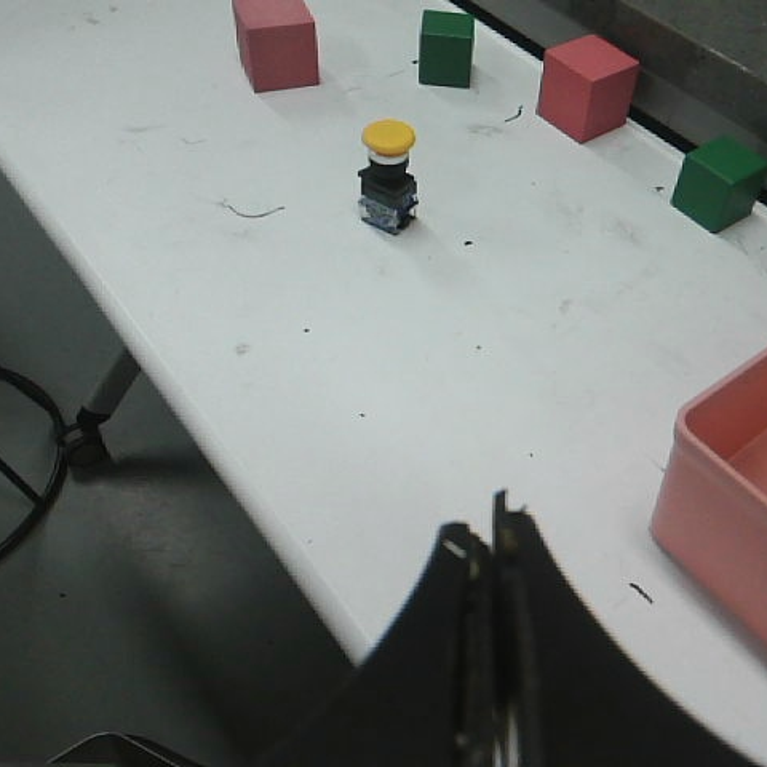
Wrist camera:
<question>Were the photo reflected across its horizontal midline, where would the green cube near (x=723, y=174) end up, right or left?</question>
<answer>right</answer>
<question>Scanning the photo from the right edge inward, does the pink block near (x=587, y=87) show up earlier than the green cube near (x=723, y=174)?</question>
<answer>no</answer>
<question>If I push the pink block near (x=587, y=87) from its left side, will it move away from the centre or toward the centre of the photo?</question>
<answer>away from the centre</answer>
